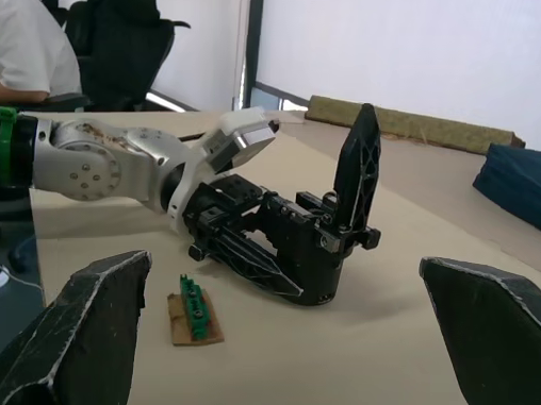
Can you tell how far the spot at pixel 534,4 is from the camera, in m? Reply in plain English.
Roughly 0.856 meters.
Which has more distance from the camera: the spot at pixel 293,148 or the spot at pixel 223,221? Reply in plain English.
That would be the spot at pixel 293,148.
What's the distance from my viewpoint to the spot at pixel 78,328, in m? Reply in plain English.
Roughly 0.063 meters.
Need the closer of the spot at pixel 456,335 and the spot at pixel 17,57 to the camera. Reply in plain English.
The spot at pixel 456,335 is closer to the camera.
